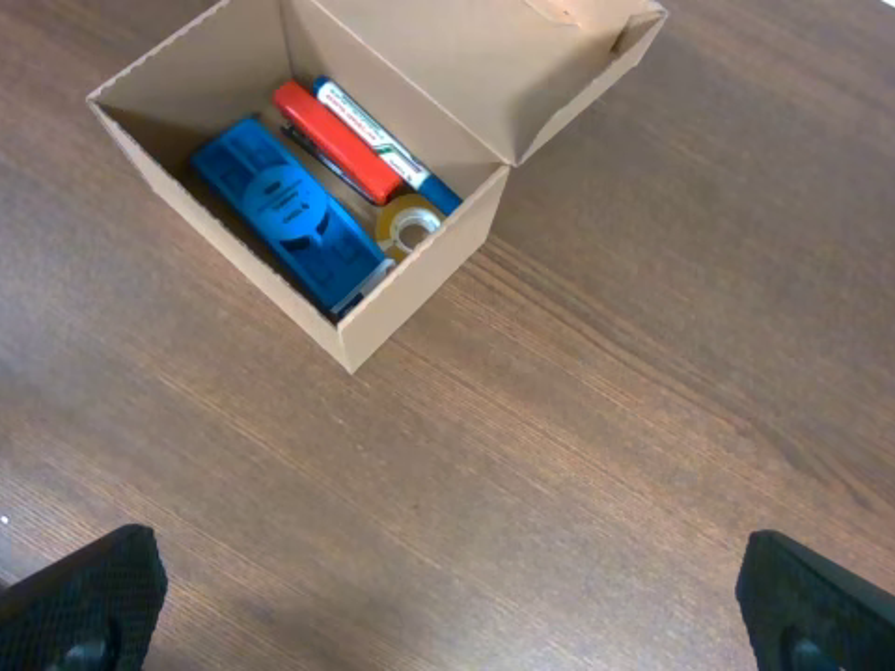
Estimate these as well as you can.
How far would the fingers have to move in a straight line to touch the blue-capped marker near (332,95)? The gap is 37.1 cm.
Work out how far the gripper fingertips are from the yellow tape roll near (411,213). The fingertips are 34.1 cm from the yellow tape roll near (411,213).
